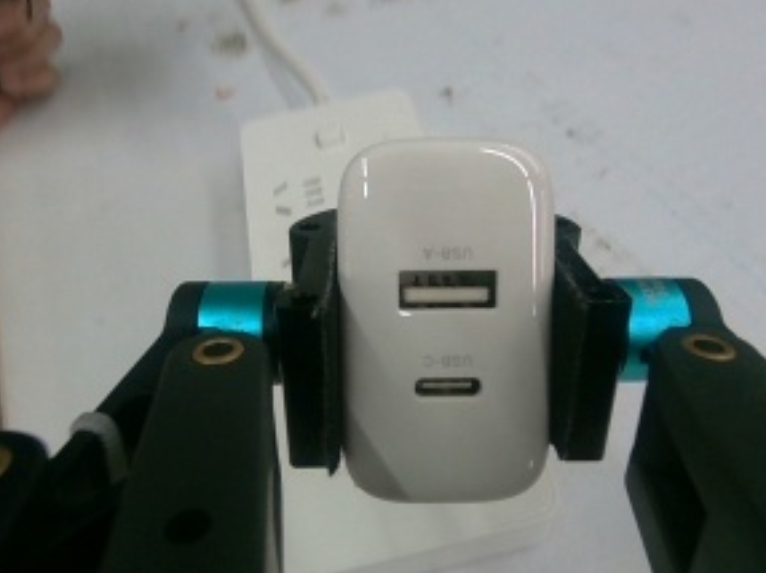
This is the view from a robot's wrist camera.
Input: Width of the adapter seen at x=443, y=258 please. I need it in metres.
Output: 0.032
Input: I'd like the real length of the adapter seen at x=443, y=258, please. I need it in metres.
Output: 0.059
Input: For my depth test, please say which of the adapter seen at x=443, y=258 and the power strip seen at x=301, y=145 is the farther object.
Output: power strip
